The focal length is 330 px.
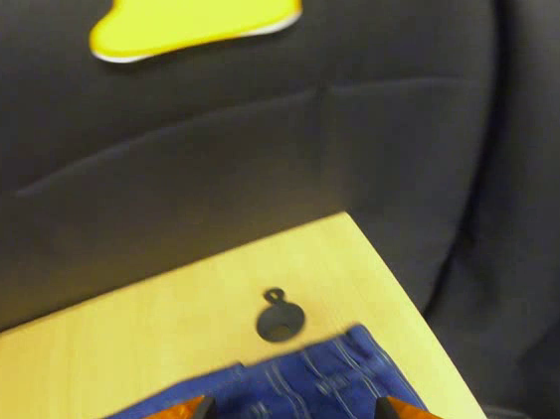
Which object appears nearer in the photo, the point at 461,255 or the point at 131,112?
the point at 131,112

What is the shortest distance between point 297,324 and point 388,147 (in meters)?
0.243

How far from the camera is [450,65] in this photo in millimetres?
290

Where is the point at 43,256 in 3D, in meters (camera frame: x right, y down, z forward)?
(-0.277, 0.046, 0.294)

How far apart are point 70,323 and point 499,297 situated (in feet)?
2.324

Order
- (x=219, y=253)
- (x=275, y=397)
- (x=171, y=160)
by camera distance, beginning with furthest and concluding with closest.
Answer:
(x=219, y=253), (x=171, y=160), (x=275, y=397)

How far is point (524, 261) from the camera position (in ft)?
1.295

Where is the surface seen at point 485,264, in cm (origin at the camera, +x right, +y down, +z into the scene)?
(36.0, 9.2, 46.6)

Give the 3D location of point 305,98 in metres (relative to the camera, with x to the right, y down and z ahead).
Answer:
(0.022, -0.116, 0.276)

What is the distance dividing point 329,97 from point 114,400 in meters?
0.412

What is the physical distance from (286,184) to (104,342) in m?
0.308

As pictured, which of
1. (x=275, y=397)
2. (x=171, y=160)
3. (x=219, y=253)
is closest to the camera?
(x=275, y=397)

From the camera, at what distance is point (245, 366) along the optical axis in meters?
0.236

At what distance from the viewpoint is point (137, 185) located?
284 mm

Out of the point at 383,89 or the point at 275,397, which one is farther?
the point at 383,89

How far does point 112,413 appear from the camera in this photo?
234 mm

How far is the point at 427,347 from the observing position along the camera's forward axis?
0.823ft

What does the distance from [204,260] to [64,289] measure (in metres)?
0.200

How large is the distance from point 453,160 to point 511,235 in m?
0.172

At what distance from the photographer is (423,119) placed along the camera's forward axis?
330 millimetres

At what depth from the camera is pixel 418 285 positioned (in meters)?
0.574

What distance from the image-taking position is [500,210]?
415mm

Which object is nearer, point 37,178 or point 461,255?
point 37,178
